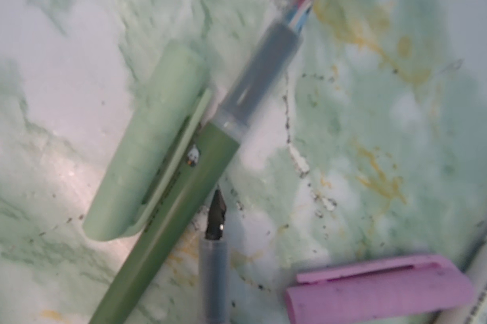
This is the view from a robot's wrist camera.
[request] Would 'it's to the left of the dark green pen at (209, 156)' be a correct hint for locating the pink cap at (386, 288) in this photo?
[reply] no
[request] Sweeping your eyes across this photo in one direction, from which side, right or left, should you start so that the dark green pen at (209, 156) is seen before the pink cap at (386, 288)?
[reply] left
